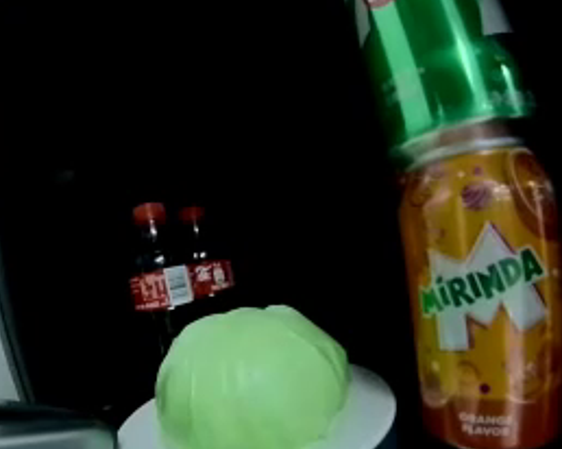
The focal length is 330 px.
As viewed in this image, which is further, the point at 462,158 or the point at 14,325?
the point at 14,325

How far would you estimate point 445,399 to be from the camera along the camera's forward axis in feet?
0.346

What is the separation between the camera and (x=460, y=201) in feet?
0.349

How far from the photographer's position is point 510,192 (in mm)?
99

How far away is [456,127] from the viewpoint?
10.8 centimetres

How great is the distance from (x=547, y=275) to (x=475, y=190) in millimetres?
37

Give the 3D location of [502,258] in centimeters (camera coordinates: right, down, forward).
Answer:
(7.1, 0.8, 9.7)

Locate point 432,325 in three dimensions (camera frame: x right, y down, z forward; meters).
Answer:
(0.057, 0.035, 0.112)

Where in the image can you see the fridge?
(72, 79)

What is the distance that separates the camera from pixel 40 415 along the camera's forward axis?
0.097 metres

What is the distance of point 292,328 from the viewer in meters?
0.143

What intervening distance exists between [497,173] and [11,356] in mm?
294

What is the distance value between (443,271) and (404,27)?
0.089m

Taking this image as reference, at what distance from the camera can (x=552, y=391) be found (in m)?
0.089

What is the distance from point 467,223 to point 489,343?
1.59 inches

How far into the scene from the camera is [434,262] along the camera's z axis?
0.112 metres
